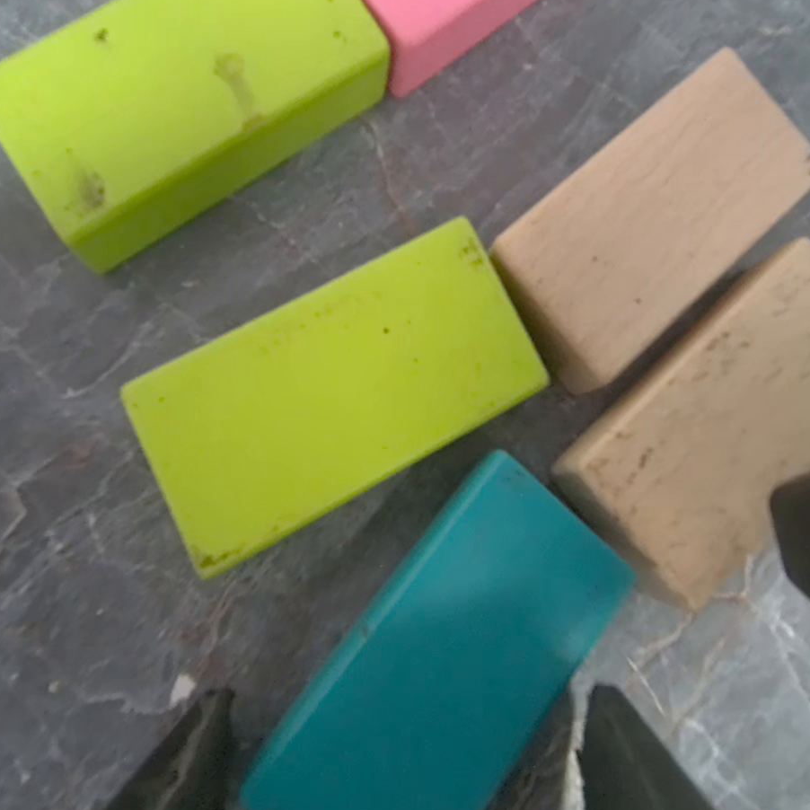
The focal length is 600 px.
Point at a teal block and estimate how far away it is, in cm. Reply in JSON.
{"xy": [454, 650], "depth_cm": 9.0}
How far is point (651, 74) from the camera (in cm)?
12.3
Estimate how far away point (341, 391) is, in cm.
9.2
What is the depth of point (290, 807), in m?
0.084
